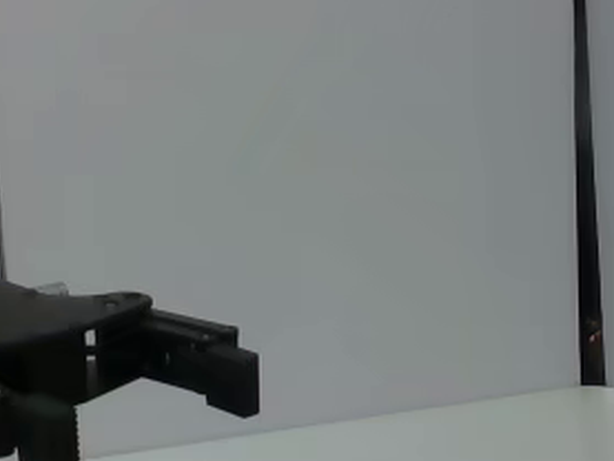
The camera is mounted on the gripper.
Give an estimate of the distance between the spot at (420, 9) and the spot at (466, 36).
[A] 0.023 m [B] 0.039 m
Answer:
[B] 0.039 m
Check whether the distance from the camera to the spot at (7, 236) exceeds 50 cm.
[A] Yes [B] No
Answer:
[A] Yes
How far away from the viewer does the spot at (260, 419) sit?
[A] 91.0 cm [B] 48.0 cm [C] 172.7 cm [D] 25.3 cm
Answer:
[A] 91.0 cm
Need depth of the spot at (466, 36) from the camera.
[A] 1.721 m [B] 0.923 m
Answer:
[B] 0.923 m
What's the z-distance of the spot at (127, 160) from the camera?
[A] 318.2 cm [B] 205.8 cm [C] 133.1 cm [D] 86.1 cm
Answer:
[D] 86.1 cm
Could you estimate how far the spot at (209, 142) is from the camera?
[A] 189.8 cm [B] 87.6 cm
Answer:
[B] 87.6 cm
